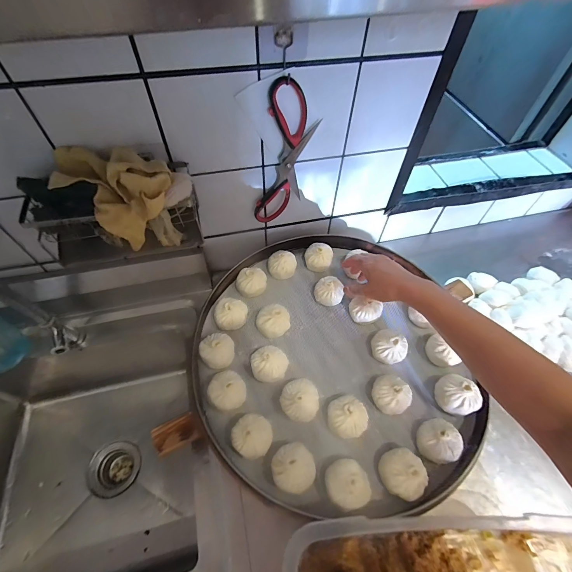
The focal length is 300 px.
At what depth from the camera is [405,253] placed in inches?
32.62

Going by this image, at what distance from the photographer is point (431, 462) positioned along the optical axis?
1.441 feet

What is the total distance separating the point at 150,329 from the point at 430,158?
842 mm

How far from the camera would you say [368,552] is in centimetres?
40.0

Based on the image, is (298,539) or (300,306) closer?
(298,539)

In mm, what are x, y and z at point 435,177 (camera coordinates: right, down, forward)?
(372, -272, 753)

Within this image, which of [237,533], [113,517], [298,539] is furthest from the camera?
[113,517]

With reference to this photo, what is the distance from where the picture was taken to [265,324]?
0.539 meters

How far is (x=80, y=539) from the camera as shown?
2.155 ft

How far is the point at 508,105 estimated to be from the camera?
3.193ft

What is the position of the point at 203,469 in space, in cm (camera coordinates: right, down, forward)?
(-14.2, 31.5, 51.7)

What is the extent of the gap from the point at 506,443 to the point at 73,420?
0.941 metres

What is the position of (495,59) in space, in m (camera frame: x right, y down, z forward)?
(0.676, -0.733, 0.975)

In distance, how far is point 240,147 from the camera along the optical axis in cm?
50.3

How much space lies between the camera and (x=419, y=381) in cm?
52.3

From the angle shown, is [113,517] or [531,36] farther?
[531,36]

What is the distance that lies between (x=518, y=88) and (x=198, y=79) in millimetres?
1050

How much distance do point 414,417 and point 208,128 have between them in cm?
56.9

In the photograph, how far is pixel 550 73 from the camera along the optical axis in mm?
834

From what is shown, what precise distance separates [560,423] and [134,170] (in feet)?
1.812

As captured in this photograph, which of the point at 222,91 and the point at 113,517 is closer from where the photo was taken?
the point at 222,91

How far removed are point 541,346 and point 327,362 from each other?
1.426ft

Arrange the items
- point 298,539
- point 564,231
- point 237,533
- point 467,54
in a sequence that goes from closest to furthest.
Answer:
1. point 298,539
2. point 237,533
3. point 564,231
4. point 467,54
